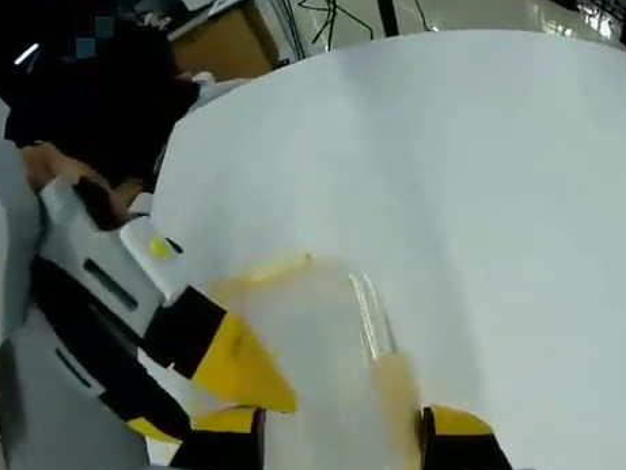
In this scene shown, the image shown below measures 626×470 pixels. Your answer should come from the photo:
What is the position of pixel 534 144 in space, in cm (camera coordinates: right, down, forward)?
(21.1, -9.8, 20.8)

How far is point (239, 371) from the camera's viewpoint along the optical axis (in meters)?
0.091

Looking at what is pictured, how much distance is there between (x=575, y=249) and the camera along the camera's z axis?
0.156 m

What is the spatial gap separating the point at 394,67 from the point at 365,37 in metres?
2.103

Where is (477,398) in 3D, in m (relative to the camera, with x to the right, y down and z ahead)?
(0.106, 0.105, 0.141)

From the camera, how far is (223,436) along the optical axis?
0.069 m

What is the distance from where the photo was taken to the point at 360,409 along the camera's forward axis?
0.164 meters

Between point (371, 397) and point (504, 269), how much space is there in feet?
0.434

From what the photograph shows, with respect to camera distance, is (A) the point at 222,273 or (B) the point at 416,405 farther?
(A) the point at 222,273

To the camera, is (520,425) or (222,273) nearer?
(520,425)

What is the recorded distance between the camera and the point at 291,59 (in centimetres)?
177.0

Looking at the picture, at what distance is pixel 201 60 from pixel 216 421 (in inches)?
68.94

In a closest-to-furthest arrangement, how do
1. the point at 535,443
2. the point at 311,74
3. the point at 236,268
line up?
the point at 535,443 < the point at 236,268 < the point at 311,74

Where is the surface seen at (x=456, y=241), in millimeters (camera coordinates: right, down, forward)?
(107, 2, 194)

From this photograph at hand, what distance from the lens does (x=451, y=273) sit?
0.185 metres

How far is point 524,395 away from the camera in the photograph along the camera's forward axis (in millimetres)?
128

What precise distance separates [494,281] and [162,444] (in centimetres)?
33.2

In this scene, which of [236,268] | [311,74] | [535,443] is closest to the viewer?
[535,443]

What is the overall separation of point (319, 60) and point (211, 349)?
42.1cm

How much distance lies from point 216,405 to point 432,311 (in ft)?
0.616

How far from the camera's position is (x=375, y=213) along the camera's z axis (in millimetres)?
226

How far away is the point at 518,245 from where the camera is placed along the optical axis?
0.578ft

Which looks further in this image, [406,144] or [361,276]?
[406,144]
